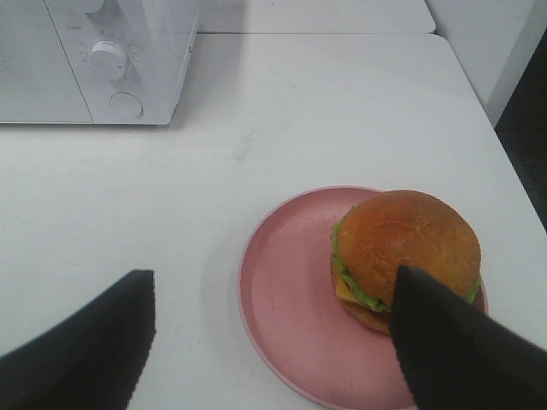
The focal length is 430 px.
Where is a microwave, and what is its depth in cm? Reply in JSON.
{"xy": [94, 60], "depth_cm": 43.3}
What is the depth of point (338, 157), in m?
0.505
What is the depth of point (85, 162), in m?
0.499
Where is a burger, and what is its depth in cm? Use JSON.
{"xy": [407, 239], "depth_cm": 30.0}
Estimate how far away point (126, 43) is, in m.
0.437
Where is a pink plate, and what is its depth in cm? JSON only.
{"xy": [285, 291], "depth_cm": 37.9}
